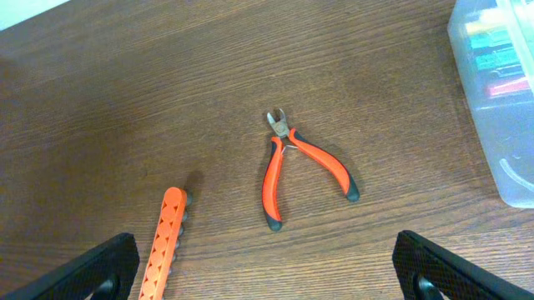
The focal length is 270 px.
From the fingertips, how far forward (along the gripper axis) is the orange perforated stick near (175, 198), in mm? Approx. 136 mm.
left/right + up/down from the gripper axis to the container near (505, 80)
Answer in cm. 13.4 cm to the right, then 4.2 cm up.
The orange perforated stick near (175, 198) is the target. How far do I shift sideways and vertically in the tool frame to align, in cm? 8.5 cm to the left, then 7.9 cm down.
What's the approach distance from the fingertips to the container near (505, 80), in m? Approx. 0.082 m.
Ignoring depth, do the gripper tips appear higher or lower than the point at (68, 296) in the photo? Higher.
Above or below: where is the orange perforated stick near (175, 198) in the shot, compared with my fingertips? Above.
